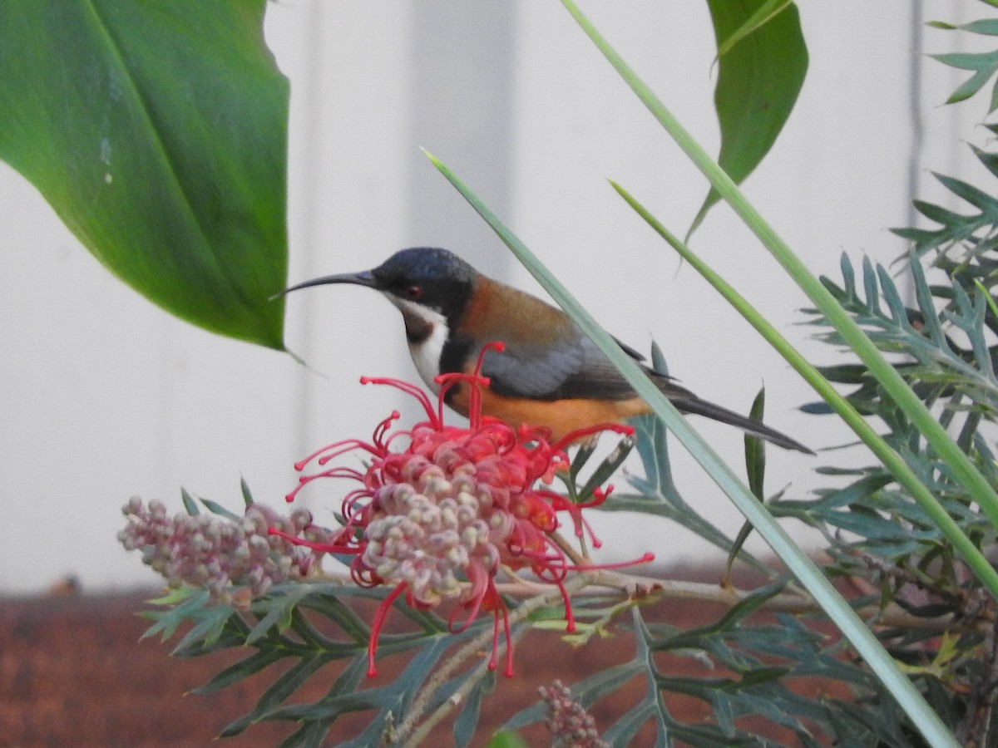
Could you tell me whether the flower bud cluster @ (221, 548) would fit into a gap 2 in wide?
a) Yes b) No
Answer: a)
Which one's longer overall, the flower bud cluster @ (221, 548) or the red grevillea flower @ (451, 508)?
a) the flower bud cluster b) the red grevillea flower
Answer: b)
